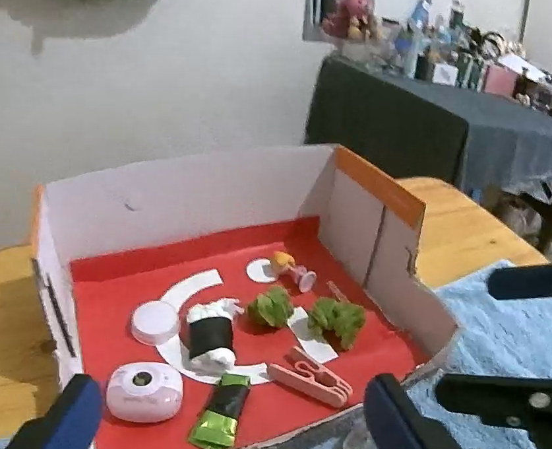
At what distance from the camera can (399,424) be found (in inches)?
3.40

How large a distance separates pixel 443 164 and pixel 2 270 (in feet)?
3.166

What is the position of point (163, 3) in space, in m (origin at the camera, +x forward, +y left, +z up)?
(1.058, 0.314, 0.675)

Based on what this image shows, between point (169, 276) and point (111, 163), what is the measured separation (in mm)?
1023

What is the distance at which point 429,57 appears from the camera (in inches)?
50.96

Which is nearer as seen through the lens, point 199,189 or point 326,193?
point 199,189

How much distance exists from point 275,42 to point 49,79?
2.416 feet

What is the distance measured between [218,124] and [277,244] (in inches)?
40.42

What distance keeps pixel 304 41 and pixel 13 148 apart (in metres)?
1.030

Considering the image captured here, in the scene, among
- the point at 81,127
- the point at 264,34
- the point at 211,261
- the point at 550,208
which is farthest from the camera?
the point at 550,208

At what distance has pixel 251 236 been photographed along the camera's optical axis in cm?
40.3

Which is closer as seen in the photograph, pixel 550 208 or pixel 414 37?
pixel 414 37

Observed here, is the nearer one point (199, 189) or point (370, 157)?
point (199, 189)

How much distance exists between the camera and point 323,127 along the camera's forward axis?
144.0 centimetres

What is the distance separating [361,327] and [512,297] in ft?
0.458

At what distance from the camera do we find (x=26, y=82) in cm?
98.5

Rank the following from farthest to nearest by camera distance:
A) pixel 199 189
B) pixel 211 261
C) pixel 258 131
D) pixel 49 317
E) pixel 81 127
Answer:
pixel 258 131, pixel 81 127, pixel 211 261, pixel 199 189, pixel 49 317

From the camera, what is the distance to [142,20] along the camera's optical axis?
105.7 cm

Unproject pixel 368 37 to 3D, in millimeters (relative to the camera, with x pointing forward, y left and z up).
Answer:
(1282, -330, 650)

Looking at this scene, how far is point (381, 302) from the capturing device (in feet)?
1.180

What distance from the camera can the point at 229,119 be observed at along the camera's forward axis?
4.484 feet

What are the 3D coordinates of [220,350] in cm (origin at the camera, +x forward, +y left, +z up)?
(27.3, 3.8, -8.8)

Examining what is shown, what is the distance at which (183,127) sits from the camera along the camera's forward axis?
1307mm
